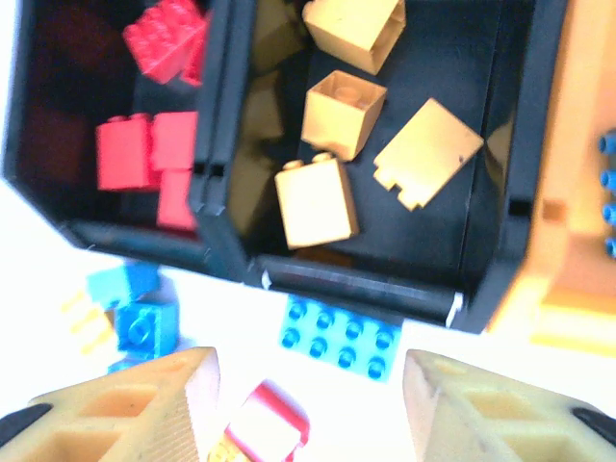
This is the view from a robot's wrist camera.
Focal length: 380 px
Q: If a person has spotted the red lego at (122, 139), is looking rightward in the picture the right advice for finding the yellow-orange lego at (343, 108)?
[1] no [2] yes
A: 2
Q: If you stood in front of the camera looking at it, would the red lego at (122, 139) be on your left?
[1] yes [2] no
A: 2
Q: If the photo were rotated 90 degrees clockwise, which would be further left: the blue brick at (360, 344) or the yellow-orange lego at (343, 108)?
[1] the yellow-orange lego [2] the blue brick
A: 2
